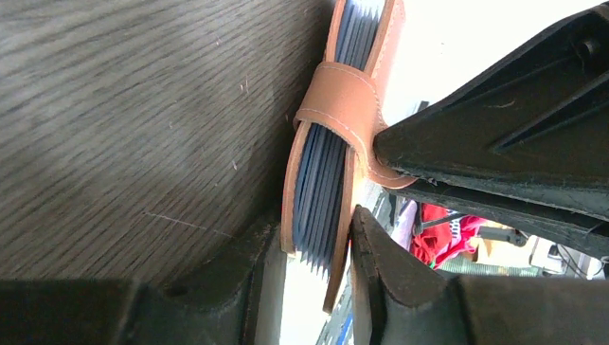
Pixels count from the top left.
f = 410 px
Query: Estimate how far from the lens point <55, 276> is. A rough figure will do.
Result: Close to 70 millimeters.
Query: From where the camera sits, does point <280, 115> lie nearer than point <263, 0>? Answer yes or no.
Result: No
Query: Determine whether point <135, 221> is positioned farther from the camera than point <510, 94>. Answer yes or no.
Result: No
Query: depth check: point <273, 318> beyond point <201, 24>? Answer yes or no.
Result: Yes
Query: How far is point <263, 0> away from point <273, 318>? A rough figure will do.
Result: About 88 millimeters, straight-line.
